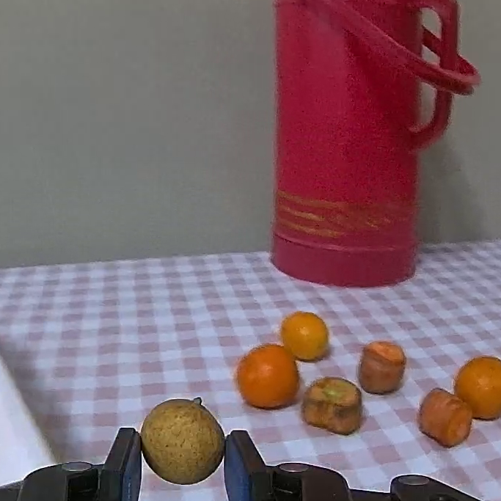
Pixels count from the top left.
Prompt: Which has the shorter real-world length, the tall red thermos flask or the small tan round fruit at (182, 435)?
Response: the small tan round fruit

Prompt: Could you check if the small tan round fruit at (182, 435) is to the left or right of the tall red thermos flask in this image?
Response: left

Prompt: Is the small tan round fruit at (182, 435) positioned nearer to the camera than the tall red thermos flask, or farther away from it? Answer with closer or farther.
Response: closer

